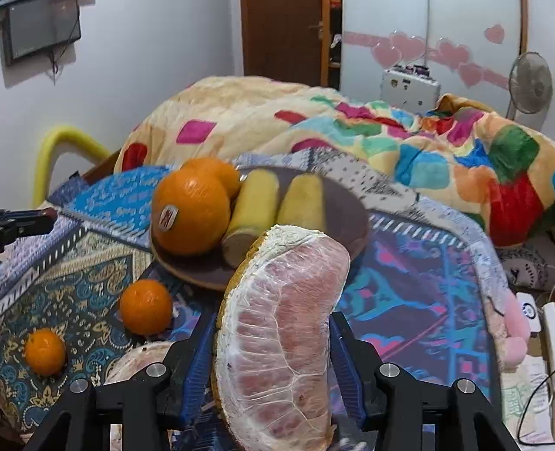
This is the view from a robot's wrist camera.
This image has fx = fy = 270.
Checking: how far is the spot at pixel 89,234 from my camera right now?
[1] 5.2 cm
[2] 11.4 cm
[3] 24.9 cm
[4] 2.4 cm
Answer: 3
Checking: how far is the spot at pixel 488,211 from my camera right now?
[1] 22.9 cm
[2] 67.7 cm
[3] 39.4 cm
[4] 13.4 cm
Answer: 3
Checking: how far is the spot at pixel 287,214 from my camera right now?
[1] 42.9 cm
[2] 19.7 cm
Answer: 2
Checking: how far is the spot at pixel 83,154 from my camera right now?
[1] 110.0 cm
[2] 70.6 cm
[3] 171.2 cm
Answer: 1
Checking: how far is the spot at pixel 97,65 from my camera right now?
[1] 57.5 cm
[2] 100.9 cm
Answer: 2
Checking: how far is the spot at pixel 157,251 from my camera right now?
[1] 34.8 cm
[2] 63.3 cm
[3] 19.2 cm
Answer: 3
